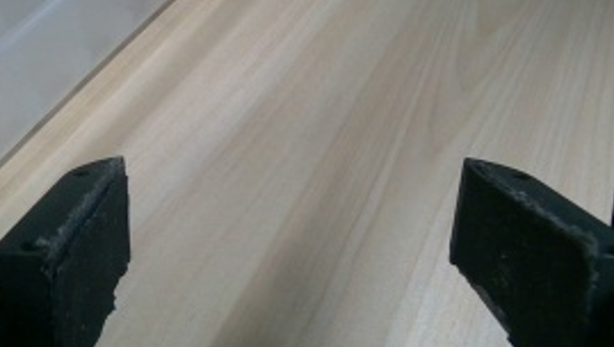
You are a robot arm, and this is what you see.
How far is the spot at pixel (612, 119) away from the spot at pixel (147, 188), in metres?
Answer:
0.200 metres
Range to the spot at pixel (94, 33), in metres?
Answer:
0.164 metres
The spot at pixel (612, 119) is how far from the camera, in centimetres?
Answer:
23.1 centimetres
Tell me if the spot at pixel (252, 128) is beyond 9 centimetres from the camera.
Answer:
Yep
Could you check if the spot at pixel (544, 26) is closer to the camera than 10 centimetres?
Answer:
Nope
